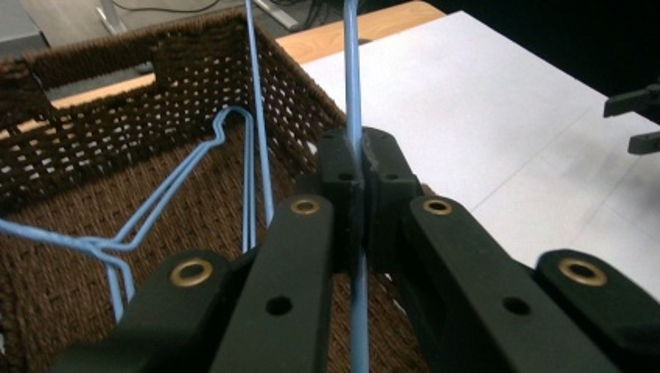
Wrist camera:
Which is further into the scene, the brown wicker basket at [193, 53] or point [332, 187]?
the brown wicker basket at [193, 53]
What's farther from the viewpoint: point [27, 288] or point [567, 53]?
point [567, 53]
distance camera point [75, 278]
about 254 millimetres
